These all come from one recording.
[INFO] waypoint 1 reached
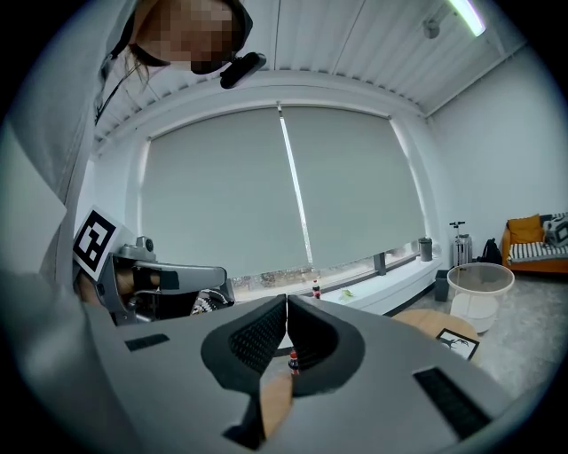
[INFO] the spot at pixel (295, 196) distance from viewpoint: 128 cm
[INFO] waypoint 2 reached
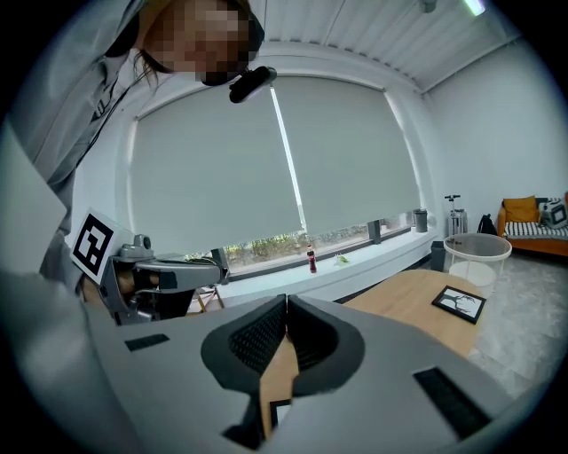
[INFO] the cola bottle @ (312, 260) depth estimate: 111 cm
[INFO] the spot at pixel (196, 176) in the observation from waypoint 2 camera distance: 108 cm
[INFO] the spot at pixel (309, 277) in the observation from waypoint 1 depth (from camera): 140 cm
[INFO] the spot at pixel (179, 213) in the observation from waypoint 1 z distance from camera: 116 cm
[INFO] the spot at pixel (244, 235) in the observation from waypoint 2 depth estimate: 117 cm
